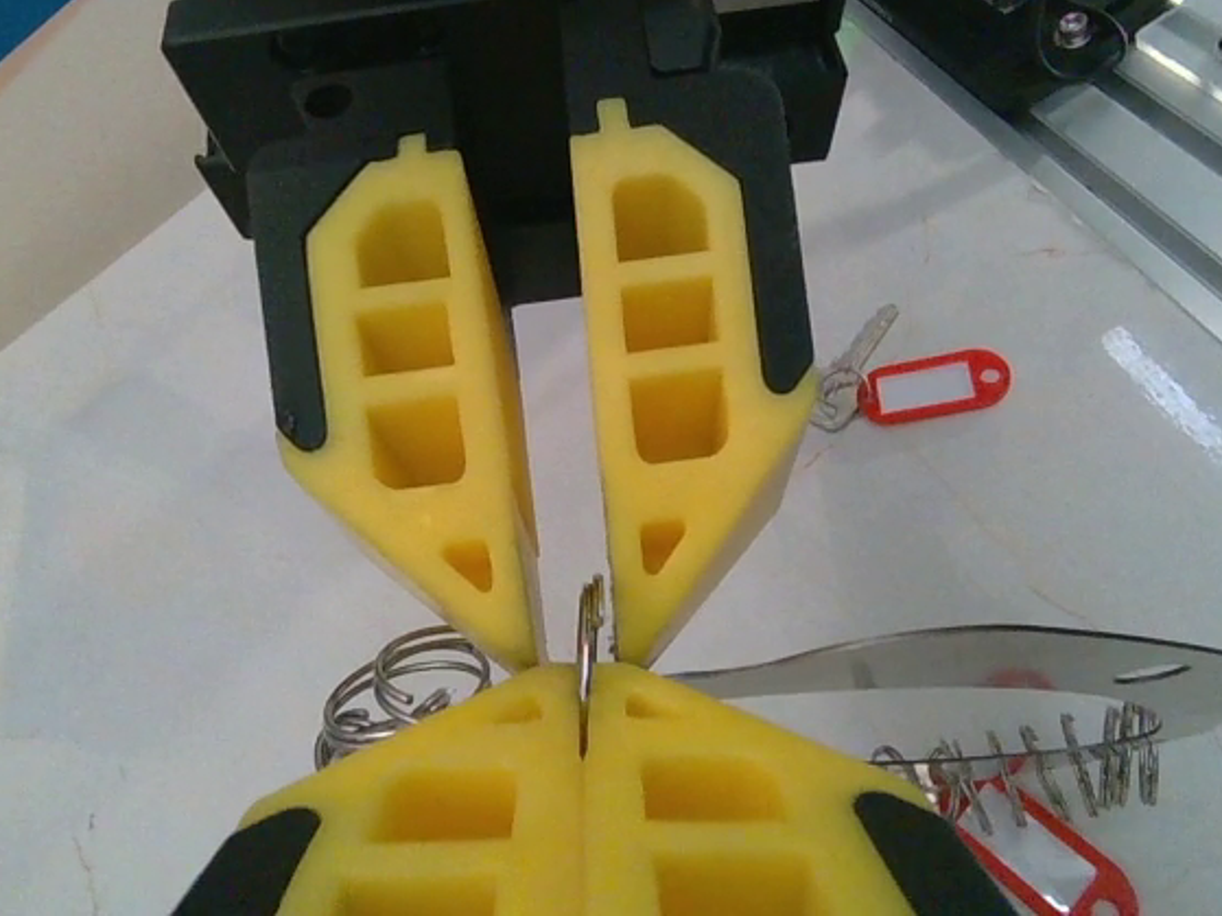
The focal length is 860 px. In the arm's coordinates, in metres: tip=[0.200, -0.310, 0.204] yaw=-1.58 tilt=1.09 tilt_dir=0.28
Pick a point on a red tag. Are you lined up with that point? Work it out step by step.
Red tag: pixel (1043, 862)
Going straight down, the gripper lands at: (927, 839)
Offset right in the picture ≈ 0.027 m
Offset up in the picture ≈ -0.007 m
Picture right, in the arm's axes = (cos(yaw), sin(yaw)) = (cos(-1.58), sin(-1.58)) = (-0.009, -1.000)
Picture up, in the arm's axes = (-sin(yaw), cos(yaw)) = (1.000, -0.009)
Move = offset right × picture right + offset up × picture up = 0.027 × (-0.009, -1.000) + (-0.007) × (1.000, -0.009) = (-0.007, -0.027) m
Goal = tip + move = (0.200, -0.310) + (-0.007, -0.027) = (0.193, -0.337) m
Distance to move = √((-0.007)² + (-0.027)²) = 0.028 m
Lined up (within 0.02 m)? 0.028 ≥ 0.02, so no
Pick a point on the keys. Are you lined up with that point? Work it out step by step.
Keys: pixel (855, 353)
Going straight down, the gripper lands at: (927, 839)
Offset right in the picture ≈ 0.010 m (measured parallel to the ground, though from here the point appears left of the landing spot)
Offset up in the picture ≈ 0.156 m
Picture right, in the arm's axes = (cos(yaw), sin(yaw)) = (cos(-1.58), sin(-1.58)) = (-0.009, -1.000)
Picture up, in the arm's axes = (-sin(yaw), cos(yaw)) = (1.000, -0.009)
Move = offset right × picture right + offset up × picture up = 0.010 × (-0.009, -1.000) + 0.156 × (1.000, -0.009) = (0.156, -0.011) m
Goal = tip + move = (0.200, -0.310) + (0.156, -0.011) = (0.356, -0.321) m
Distance to move = √(0.156² + (-0.011)²) = 0.156 m
Lined up (within 0.02 m)? 0.156 ≥ 0.02, so no
